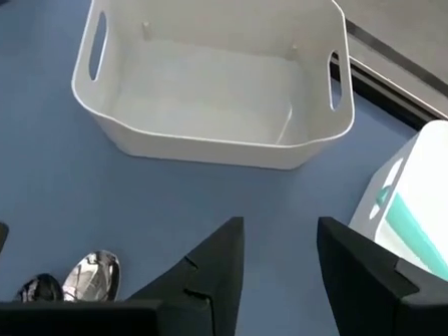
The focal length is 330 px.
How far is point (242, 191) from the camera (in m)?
0.29
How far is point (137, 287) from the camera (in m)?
0.25
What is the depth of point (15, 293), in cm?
23.1
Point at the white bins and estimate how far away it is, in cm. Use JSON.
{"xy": [214, 85], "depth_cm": 31.7}
